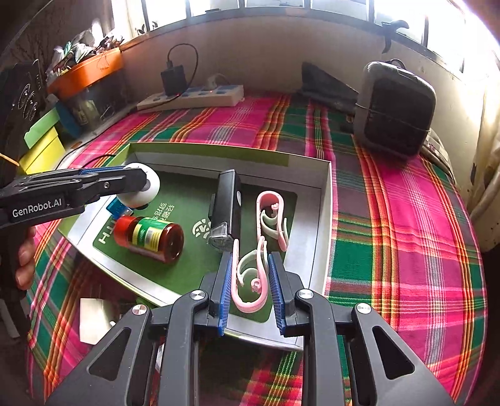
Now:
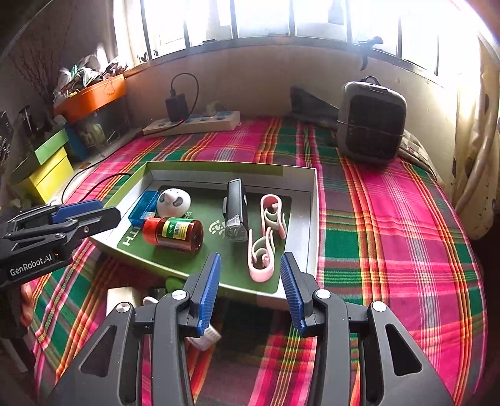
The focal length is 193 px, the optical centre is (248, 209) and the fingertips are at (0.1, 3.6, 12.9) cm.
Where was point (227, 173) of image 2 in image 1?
[221, 159]
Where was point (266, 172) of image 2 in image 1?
[268, 161]
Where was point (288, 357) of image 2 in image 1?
[274, 394]
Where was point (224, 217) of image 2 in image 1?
[210, 220]
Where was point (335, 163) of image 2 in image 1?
[350, 152]
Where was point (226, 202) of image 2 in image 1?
[214, 200]
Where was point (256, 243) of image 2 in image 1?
[244, 259]
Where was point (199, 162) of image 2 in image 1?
[190, 144]
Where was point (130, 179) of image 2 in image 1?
[111, 162]
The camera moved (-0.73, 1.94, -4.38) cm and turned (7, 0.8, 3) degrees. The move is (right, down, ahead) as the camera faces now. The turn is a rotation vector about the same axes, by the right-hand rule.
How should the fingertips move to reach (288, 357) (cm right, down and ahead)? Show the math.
In image 1: (274, 394)
Lens distortion: too large to triangulate
Depth by eye ~ 10.9 cm
Right of the camera ~ 2.9 cm
Down from the camera ~ 10.9 cm
Offset = (right, down, depth) - fingertips = (2.9, 10.9, 10.9) - (0.1, 3.6, 12.9) = (2.8, 7.3, -2.0) cm
Between the fingers? no
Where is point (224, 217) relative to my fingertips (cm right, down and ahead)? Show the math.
In image 1: (210, 220)
Lens distortion: small
Corrected for the turn = (210, 220) rotated by (-7, -0.8, -3) degrees = (208, 246)
Disparity in y = 246 - 217 = 29 px
Pixels from centre = 246 - 209 = 37 px
Depth = (focal length * move down - pixels from centre * move ahead) / disparity = (193 * 1.94 - 37 * (-4.38)) / 29 = (374.42 - (-162.06)) / 29 = 536.48 / 29 = 18.5 cm
Right of the camera = (x - centre x) * depth / focal length = (224 - 248) * 18.5 / 193 = -2.3 cm
Down from the camera = (y - centre y) * depth / focal length = (217 - 209) * 18.5 / 193 = 0.8 cm
Offset = (right, down, depth) - fingertips = (-2.3, 0.8, 18.5) - (0.1, 3.6, 12.9) = (-2.4, -2.8, 5.6) cm
Between the fingers? no
